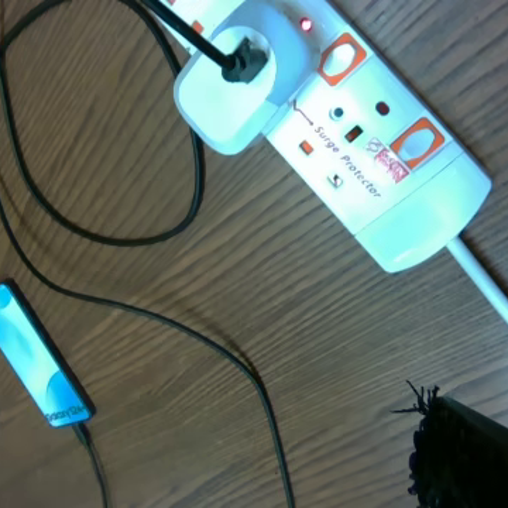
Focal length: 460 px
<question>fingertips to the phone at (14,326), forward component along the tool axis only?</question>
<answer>30.5cm</answer>
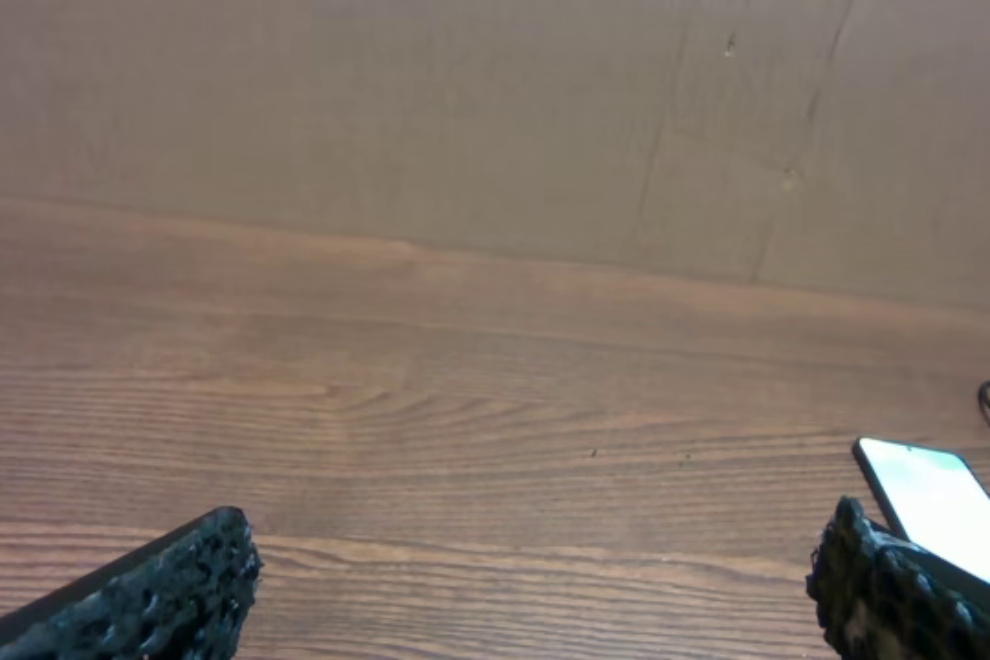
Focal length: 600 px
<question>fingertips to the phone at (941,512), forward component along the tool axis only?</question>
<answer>20.6cm</answer>
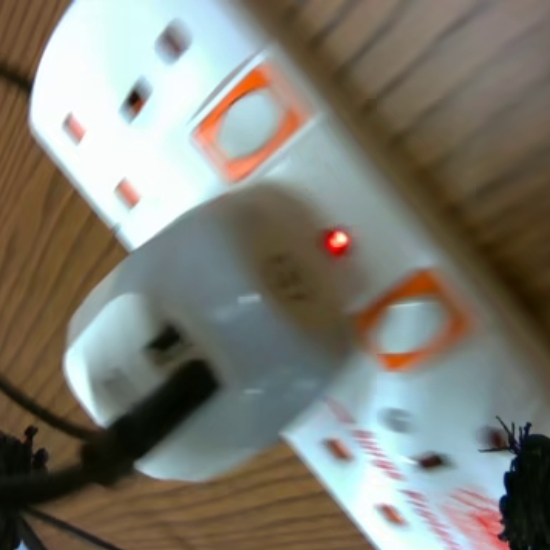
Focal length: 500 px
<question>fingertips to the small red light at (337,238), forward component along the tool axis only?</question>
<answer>2.8cm</answer>
